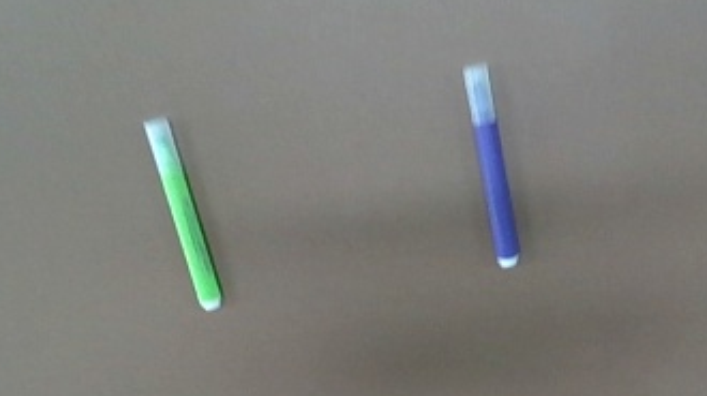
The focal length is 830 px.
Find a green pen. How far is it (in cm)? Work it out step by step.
Location: (183, 212)
Edges: (155, 119), (214, 309)
Apparent size = √((214 − 155)² + (309 − 119)²) = 199 px
Actual size ≈ 13.4 cm
Distance = focal length × actual size ÷ apparent size = 830 × 13.4 ÷ 199 = 55.9 cm
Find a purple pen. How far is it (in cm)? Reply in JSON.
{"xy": [495, 168], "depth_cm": 54.3}
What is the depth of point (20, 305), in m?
0.59
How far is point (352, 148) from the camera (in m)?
0.55
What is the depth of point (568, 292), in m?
0.57
